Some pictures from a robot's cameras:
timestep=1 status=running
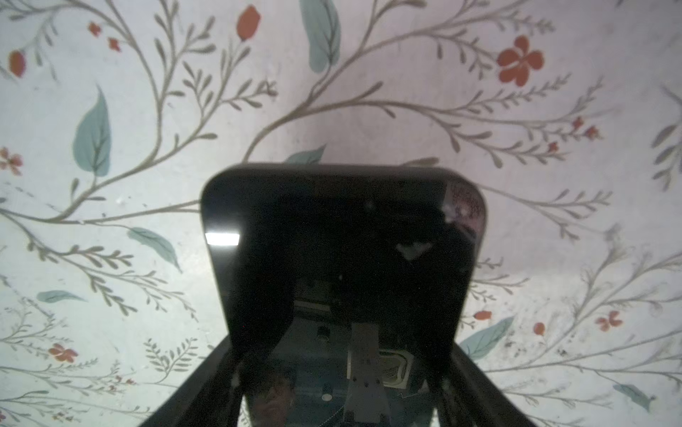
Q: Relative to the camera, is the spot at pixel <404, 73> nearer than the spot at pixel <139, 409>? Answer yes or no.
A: Yes.
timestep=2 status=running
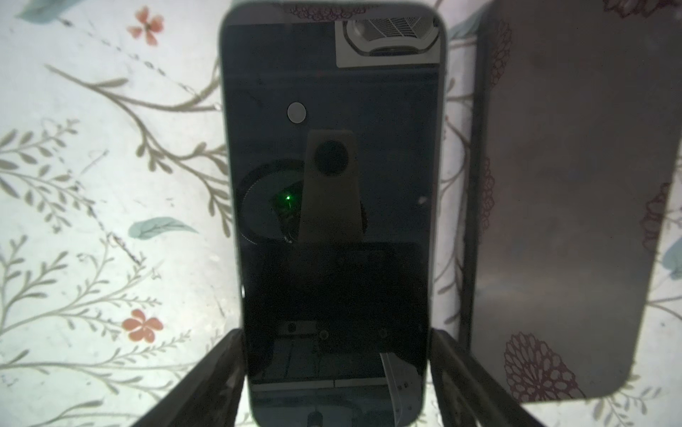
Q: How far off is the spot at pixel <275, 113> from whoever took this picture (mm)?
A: Roughly 76 mm.
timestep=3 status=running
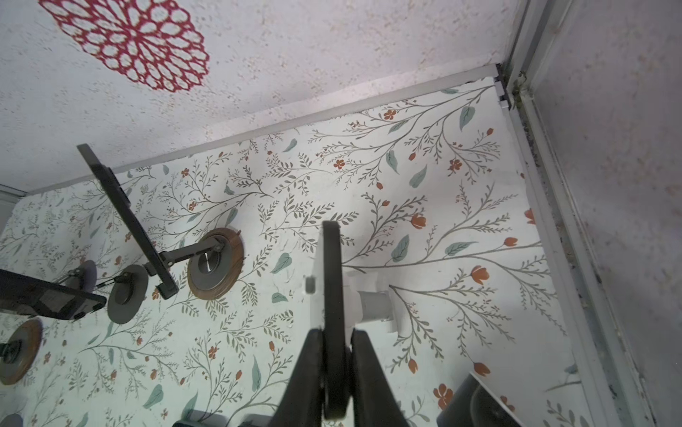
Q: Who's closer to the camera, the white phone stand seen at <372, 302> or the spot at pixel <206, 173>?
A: The white phone stand seen at <372, 302>.
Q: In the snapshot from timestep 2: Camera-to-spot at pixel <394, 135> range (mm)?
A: Roughly 79 mm.
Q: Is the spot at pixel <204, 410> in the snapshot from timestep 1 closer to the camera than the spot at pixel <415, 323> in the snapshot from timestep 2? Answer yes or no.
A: Yes.
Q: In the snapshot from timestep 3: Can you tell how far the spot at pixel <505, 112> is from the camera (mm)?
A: Roughly 275 mm.
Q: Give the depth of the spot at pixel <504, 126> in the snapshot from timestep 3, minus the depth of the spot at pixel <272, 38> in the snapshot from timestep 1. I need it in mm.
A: 187 mm.
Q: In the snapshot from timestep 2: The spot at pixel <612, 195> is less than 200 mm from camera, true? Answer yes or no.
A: Yes.
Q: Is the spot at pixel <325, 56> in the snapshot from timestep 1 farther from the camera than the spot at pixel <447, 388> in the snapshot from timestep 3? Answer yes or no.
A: No.
